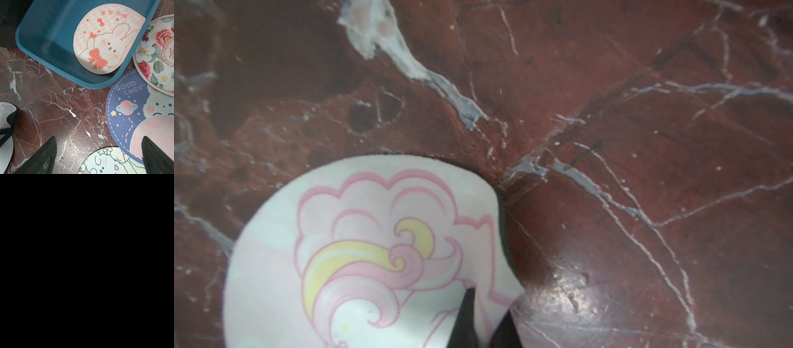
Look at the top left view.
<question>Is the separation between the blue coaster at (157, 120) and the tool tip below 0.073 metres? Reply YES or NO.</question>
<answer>NO</answer>
